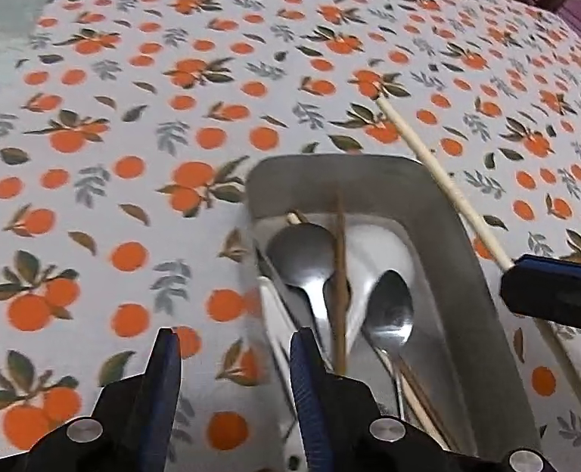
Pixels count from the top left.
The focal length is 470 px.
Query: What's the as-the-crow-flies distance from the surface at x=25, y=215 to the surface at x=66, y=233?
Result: Around 0.035 meters, point to point.
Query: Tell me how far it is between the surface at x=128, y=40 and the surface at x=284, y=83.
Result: roughly 0.161 meters
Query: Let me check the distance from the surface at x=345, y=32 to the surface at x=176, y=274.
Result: Straight line: 0.344 meters.
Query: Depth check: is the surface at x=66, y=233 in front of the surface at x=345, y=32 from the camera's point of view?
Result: Yes
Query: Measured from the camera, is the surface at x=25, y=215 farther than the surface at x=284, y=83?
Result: No
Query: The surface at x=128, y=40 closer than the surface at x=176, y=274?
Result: No
